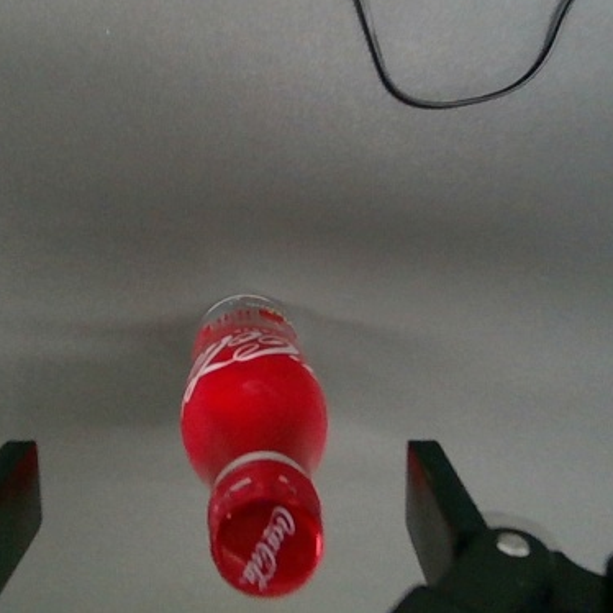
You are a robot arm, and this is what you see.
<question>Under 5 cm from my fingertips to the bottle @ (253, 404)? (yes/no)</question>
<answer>yes</answer>
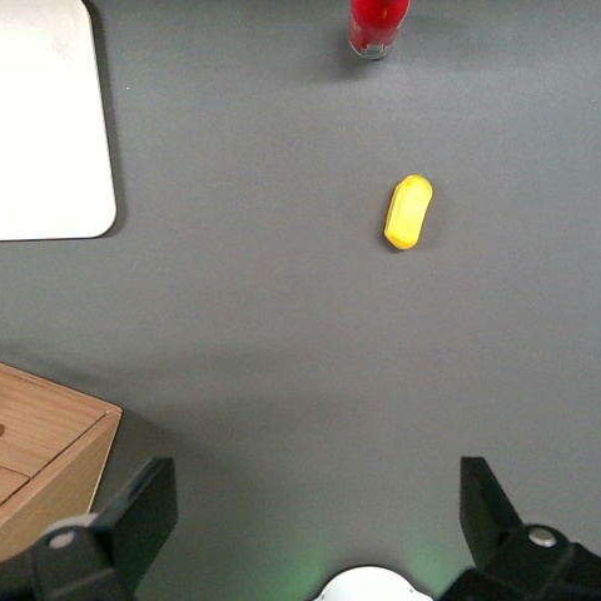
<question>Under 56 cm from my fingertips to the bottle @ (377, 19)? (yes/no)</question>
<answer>yes</answer>
